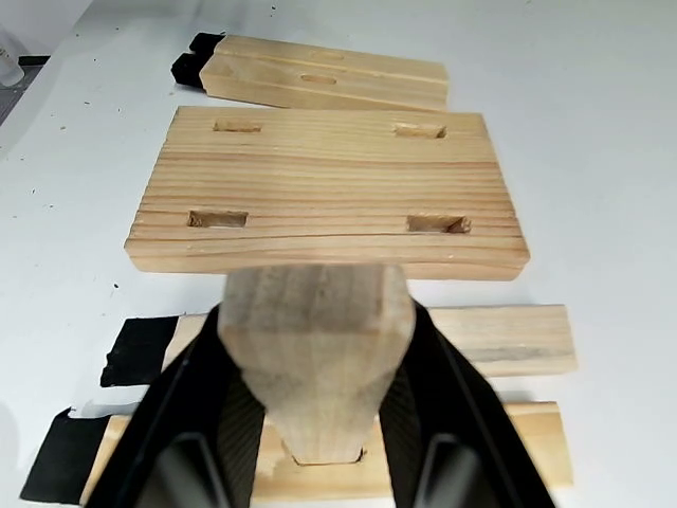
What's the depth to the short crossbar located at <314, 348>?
62 mm.
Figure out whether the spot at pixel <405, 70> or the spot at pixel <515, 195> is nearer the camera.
The spot at pixel <515, 195>.
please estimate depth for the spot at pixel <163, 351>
164 mm.
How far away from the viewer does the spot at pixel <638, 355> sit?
178 mm.
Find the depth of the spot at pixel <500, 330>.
164 mm.
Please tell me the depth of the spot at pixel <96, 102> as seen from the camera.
275 mm.
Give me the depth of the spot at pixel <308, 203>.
200 mm.
